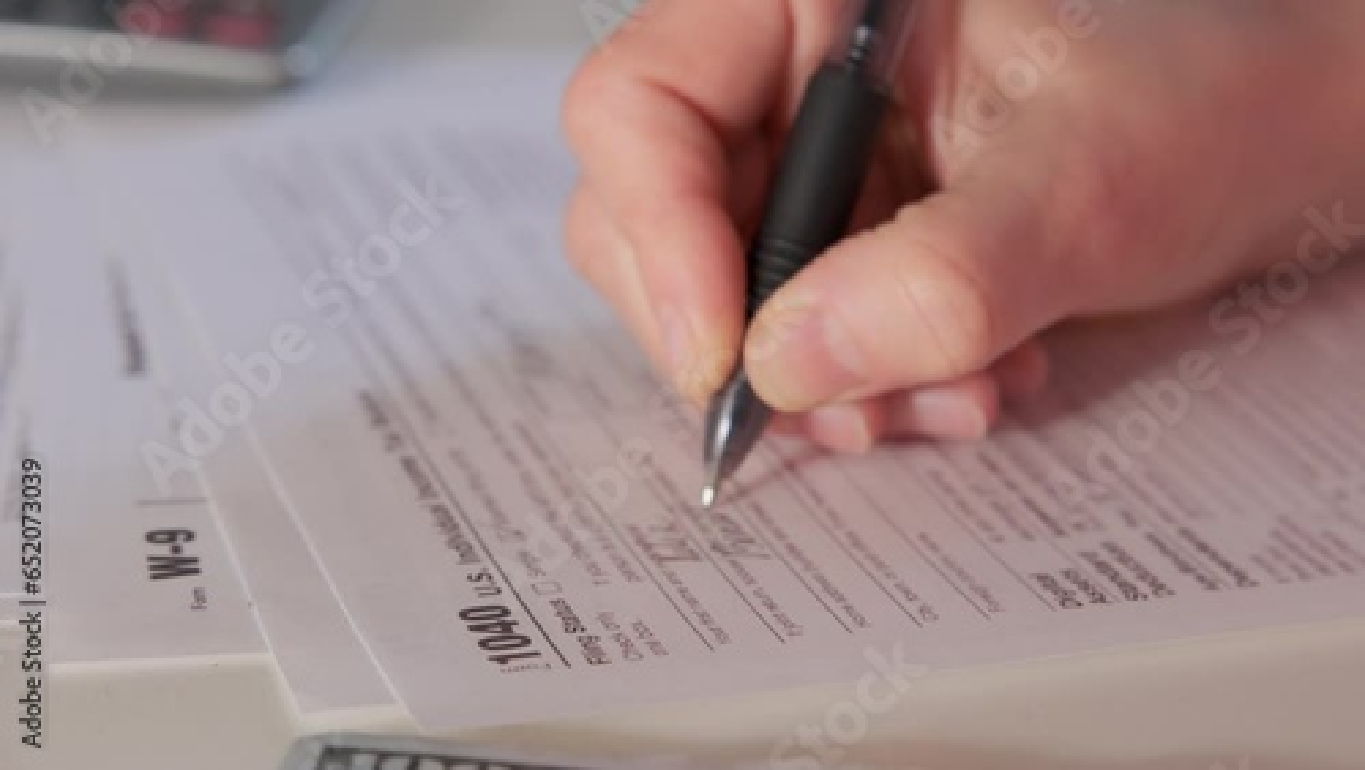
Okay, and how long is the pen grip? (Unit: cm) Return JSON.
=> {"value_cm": 3.7}
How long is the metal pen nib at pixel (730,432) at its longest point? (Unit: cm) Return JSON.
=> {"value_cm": 1.9}
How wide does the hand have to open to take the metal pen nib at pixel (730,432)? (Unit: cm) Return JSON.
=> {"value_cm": 0.7}
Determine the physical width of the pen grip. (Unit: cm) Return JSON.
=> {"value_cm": 1.2}
